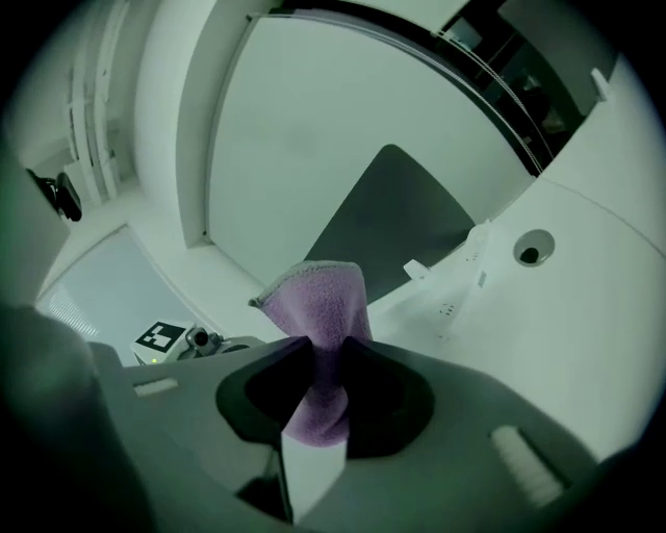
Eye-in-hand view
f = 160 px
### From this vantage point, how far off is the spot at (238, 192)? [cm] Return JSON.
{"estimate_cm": 65.1}

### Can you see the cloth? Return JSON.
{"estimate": true}

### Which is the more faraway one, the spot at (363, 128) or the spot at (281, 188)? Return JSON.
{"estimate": "spot at (281, 188)"}

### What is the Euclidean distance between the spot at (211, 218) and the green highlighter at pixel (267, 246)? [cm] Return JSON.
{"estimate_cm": null}

